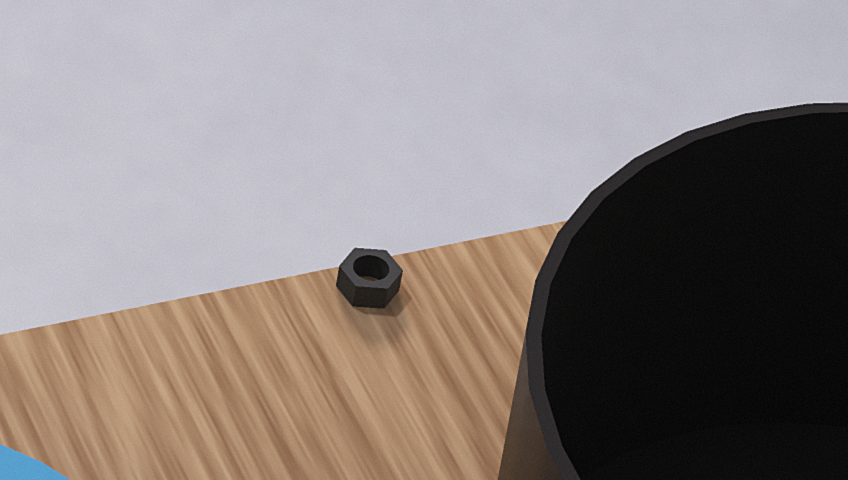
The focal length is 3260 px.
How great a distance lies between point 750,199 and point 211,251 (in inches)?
39.09

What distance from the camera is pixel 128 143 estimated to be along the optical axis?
1.71 m

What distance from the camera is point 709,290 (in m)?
0.70

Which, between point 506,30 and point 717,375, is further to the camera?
point 506,30

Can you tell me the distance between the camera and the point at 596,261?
65.6 centimetres

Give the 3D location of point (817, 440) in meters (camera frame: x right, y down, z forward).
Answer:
(0.088, 0.045, 0.731)

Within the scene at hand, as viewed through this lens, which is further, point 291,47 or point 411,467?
point 291,47

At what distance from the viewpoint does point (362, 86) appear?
1770 mm

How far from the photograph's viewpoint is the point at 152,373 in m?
0.72

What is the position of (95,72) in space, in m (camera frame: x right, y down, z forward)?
(-0.176, -0.090, 1.747)

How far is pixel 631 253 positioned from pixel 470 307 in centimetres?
9.1

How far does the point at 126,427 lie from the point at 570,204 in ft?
3.36

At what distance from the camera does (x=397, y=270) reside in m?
0.75

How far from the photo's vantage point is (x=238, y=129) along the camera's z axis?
1.73 metres

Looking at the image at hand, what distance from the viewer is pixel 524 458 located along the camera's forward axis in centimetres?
60.7

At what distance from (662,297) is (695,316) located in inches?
0.57

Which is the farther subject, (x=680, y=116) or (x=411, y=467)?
(x=680, y=116)

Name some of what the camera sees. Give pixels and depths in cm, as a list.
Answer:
- nut (373, 268): 75.3 cm
